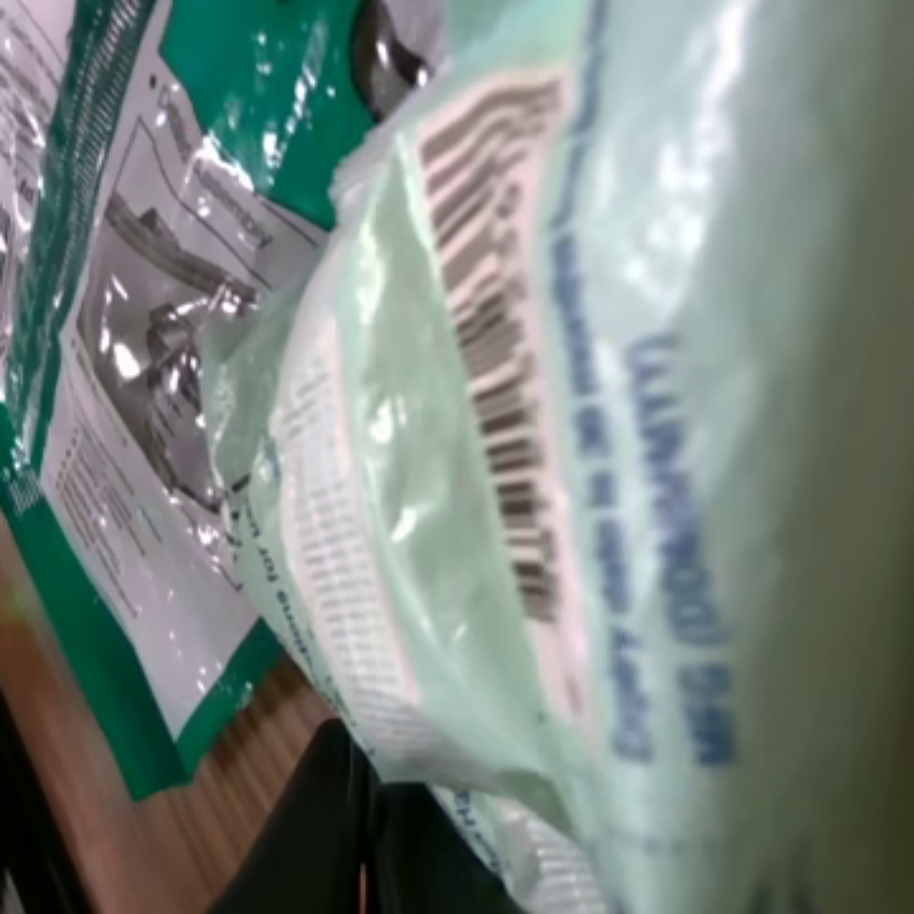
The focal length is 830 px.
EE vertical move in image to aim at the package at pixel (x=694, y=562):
up
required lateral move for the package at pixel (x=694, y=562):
right
